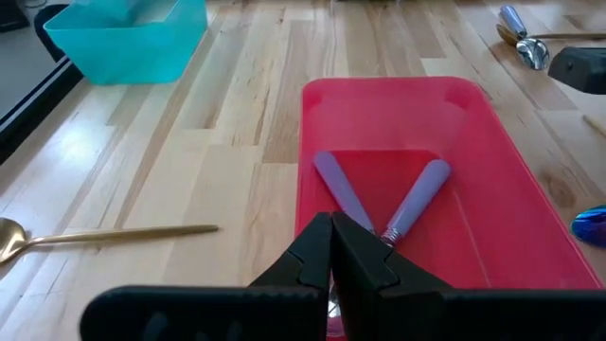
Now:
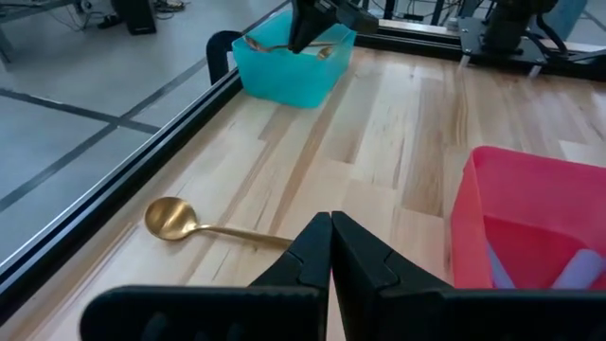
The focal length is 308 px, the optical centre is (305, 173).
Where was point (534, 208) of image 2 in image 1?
[386, 132]
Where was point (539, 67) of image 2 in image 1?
out of view
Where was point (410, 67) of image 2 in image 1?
[280, 11]
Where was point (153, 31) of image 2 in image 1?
[25, 25]
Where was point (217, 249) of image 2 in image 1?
[52, 261]
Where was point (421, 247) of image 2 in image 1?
[281, 199]
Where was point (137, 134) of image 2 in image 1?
hidden
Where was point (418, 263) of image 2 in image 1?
[277, 217]
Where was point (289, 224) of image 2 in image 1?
[138, 211]
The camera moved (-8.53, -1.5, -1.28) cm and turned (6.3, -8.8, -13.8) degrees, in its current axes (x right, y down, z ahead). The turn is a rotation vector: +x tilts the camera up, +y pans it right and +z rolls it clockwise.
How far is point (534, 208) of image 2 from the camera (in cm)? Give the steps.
Match in image 1: (386, 132)
Lens distortion: small
Corrected for the turn = (386, 132) rotated by (-6.3, 8.8, 13.8) degrees = (442, 192)
Parallax in x = 442 - 534 = -92 px
Pixels from centre = 442 - 305 = 137 px
Depth = (focal length * move right - pixels from centre * move ahead) / parallax = (308 * (-8.53) - 137 * (-1.28)) / (-92) = (-2627.24 - (-175.36)) / (-92) = -2451.88 / (-92) = 26.7 cm
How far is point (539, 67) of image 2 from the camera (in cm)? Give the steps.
Match in image 1: out of view, so can't triangulate
Estimated depth ~ 48.2 cm
